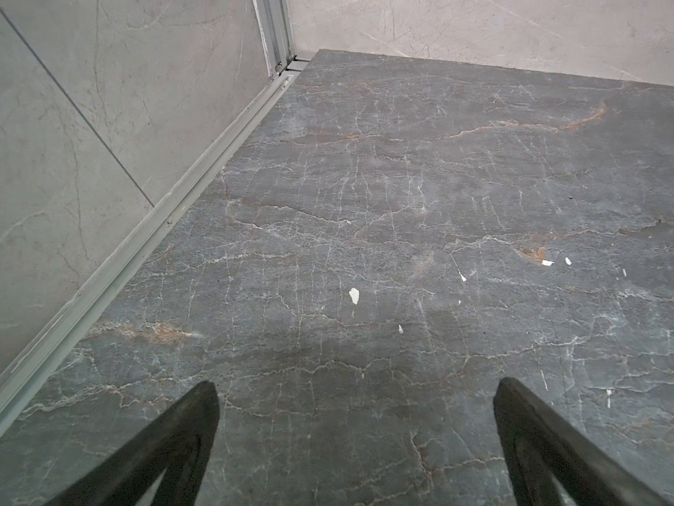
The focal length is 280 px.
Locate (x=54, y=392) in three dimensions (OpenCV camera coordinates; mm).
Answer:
(-149, 69, 165)

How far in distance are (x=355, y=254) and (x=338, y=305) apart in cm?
3.7

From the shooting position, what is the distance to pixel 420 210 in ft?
0.694

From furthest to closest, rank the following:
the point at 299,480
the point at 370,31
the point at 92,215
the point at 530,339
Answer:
the point at 370,31
the point at 92,215
the point at 530,339
the point at 299,480

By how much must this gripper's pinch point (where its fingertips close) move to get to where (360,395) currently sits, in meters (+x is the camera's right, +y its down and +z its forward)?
(0.007, 0.021, 0.051)

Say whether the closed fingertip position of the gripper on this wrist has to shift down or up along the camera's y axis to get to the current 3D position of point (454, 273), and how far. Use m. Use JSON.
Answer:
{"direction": "up", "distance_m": 0.035}

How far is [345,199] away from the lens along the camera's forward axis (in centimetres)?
22.4

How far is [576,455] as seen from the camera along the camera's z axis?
6.1cm

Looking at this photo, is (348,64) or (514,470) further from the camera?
(348,64)

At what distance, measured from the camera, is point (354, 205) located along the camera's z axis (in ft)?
0.723

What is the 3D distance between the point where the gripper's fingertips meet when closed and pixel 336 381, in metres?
0.059

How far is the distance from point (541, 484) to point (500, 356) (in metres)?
0.080

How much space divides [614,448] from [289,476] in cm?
14.9

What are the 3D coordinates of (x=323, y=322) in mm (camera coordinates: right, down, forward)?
(-7, 38, 171)

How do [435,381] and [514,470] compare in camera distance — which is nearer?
[514,470]

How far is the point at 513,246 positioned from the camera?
7.33 inches

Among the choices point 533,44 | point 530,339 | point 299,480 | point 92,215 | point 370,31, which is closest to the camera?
point 299,480

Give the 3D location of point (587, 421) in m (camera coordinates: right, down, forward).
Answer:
(0.121, 0.075, 0.130)

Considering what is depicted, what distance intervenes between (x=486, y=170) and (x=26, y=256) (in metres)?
0.355

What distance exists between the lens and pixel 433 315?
16.6 centimetres

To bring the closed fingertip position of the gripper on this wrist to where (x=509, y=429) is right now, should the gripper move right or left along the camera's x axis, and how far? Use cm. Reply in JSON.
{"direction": "right", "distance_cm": 4.8}

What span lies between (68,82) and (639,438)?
1.312 feet

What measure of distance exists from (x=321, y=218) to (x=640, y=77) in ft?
1.377

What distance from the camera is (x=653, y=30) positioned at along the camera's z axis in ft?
0.902

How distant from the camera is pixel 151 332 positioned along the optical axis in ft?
0.584

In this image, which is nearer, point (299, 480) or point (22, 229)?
point (299, 480)

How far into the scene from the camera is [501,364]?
0.484ft
